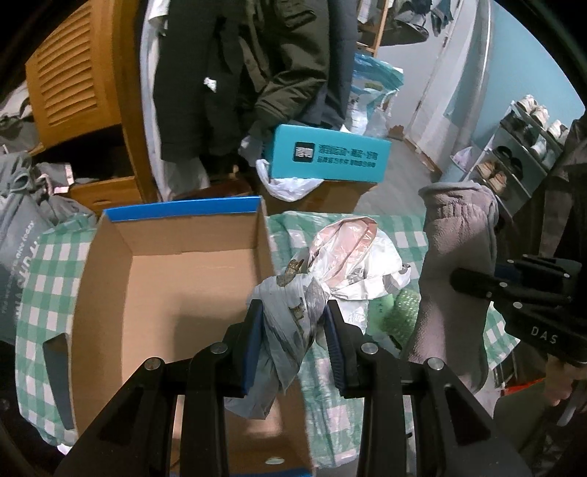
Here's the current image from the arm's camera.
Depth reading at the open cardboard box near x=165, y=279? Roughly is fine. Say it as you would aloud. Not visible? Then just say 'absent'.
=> thirty centimetres
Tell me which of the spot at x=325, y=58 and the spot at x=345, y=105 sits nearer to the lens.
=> the spot at x=325, y=58
